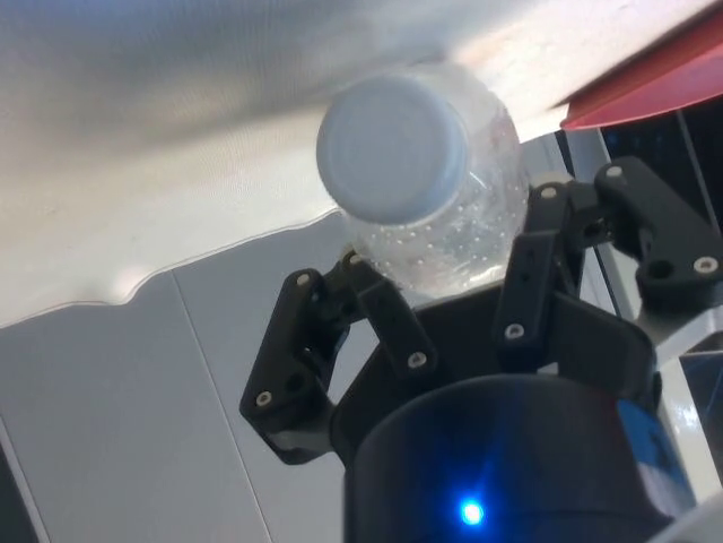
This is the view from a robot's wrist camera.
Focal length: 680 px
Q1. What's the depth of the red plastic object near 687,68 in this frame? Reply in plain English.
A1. Roughly 355 millimetres from the viewpoint.

